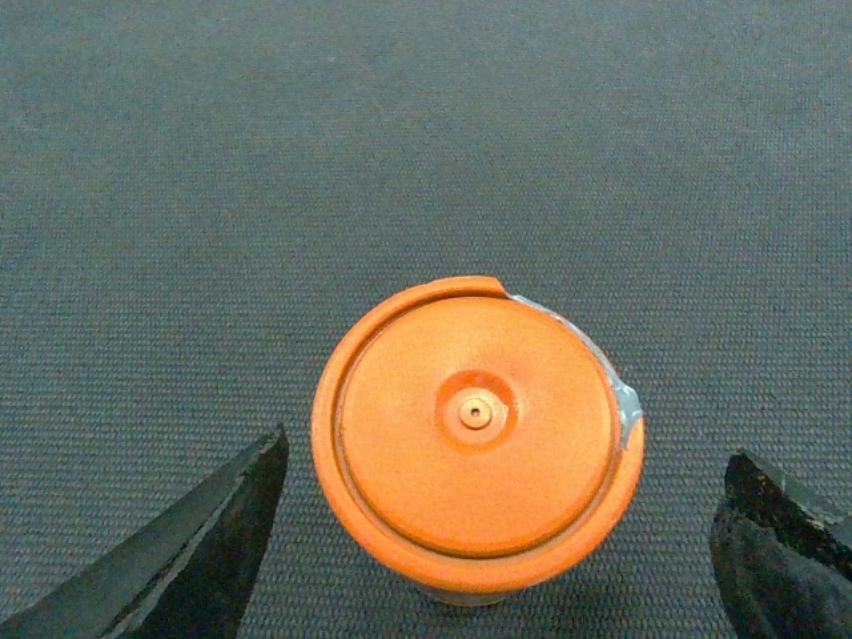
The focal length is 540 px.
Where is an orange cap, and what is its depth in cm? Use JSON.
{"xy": [477, 455], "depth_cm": 7.3}
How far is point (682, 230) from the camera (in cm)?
19.3
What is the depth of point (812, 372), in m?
0.162
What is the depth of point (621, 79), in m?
0.244
